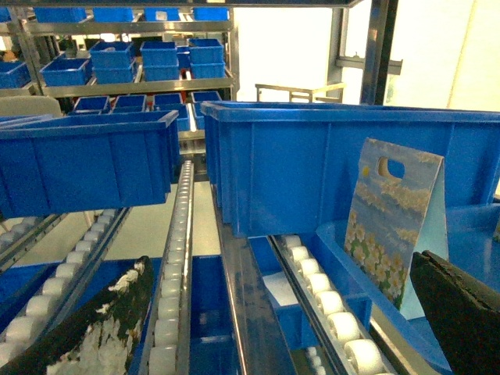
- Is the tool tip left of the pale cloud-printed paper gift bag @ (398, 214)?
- Yes
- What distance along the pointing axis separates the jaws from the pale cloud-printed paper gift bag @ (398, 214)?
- About 16.4 cm.
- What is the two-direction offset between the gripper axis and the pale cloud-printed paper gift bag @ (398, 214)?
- 12.4 cm right; 9.4 cm down.
